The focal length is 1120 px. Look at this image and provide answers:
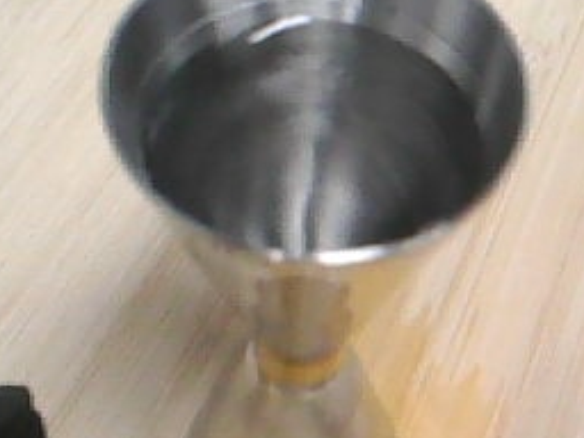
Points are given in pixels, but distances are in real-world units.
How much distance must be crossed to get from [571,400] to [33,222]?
4.69 inches

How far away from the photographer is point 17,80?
0.267 m

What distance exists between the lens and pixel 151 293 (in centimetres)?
23.9

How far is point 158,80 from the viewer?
135 mm

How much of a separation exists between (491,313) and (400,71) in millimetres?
111

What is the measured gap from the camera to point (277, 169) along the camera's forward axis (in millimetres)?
137

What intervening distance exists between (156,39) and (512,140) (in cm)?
4.3

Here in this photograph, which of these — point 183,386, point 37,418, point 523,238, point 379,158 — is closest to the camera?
point 37,418

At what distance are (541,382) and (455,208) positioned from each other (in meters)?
0.114

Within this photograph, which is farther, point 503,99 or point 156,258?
point 156,258

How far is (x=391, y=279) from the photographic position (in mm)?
139

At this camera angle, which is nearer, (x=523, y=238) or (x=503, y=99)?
(x=503, y=99)

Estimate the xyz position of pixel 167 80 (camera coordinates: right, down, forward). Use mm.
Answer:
(-15, -16, 135)

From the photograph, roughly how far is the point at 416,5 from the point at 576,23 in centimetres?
16.0

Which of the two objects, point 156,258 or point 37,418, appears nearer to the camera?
point 37,418

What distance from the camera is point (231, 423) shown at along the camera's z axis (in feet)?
0.645

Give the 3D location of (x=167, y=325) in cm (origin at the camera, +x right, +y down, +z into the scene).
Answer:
(-2.5, 2.1, 23.5)

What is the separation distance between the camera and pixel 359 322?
6.35 inches

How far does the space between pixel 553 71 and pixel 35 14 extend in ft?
0.418

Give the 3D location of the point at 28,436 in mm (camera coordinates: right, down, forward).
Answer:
(-25, 20, 111)

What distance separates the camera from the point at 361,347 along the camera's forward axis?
234 mm

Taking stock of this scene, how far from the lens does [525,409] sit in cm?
22.8

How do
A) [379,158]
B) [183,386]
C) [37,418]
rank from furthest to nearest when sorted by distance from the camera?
[183,386] → [379,158] → [37,418]
